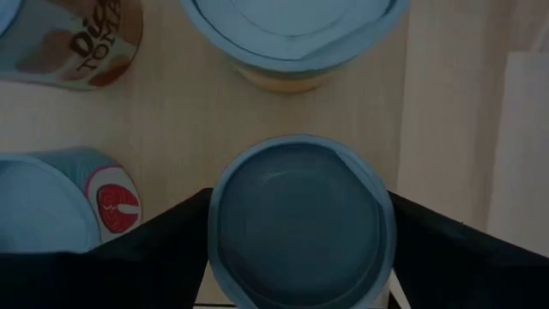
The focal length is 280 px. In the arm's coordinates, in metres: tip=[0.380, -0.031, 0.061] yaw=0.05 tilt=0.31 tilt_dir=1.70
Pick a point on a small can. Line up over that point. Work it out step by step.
Small can: pixel (299, 218)
Going straight down, the gripper lands at: (302, 205)
Error right in the picture ≈ -0.001 m
Error up in the picture ≈ -0.002 m
Picture right, in the arm's axes = (cos(yaw), sin(yaw)) = (cos(0.05), sin(0.05)) = (0.999, 0.050)
Picture up, in the arm's axes = (-sin(yaw), cos(yaw)) = (-0.050, 0.999)
Move = error right * picture right + error up * picture up = -0.001 * (0.999, 0.050) + (-0.002) * (-0.050, 0.999) = (-0.001, -0.002) m
Target = tip + move = (0.380, -0.031) + (-0.001, -0.002) = (0.379, -0.033) m
Distance to move = sqrt((-0.001)^2 + (-0.002)^2) = 0.002 m
Already lined up (within 0.02 m)? 0.002 < 0.02, so yes
